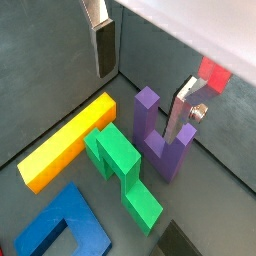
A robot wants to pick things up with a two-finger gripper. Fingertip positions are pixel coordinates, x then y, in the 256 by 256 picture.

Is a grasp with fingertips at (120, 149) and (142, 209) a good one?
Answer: No

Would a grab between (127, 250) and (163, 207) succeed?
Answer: No

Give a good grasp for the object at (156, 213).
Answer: [[99, 176], [134, 146]]

